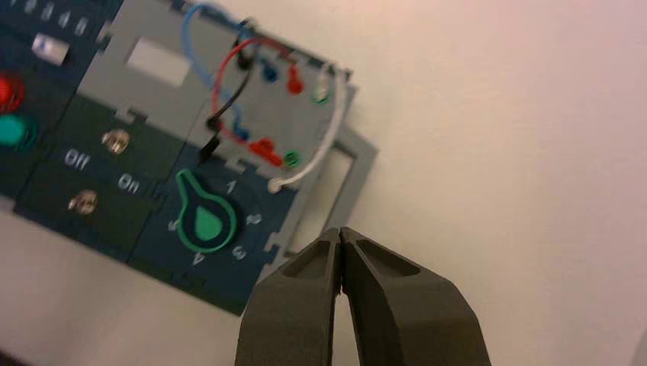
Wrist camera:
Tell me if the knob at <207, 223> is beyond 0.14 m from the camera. Yes.
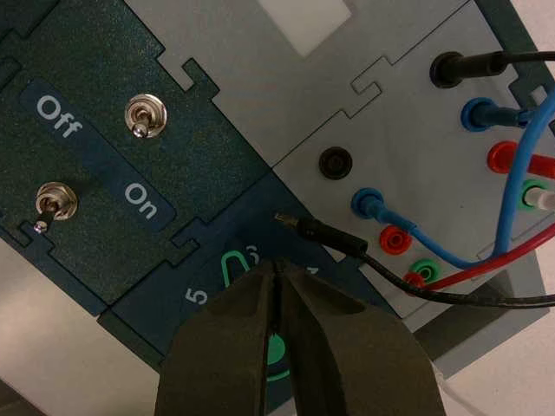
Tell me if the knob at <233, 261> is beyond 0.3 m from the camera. No.
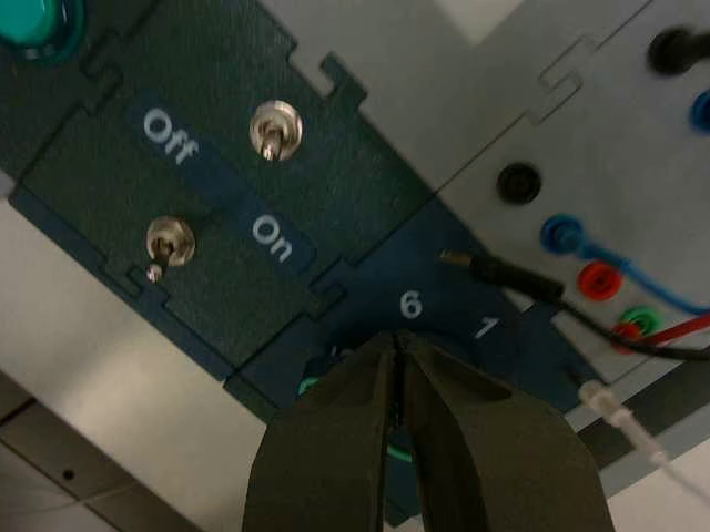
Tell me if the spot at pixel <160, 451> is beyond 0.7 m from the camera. No.
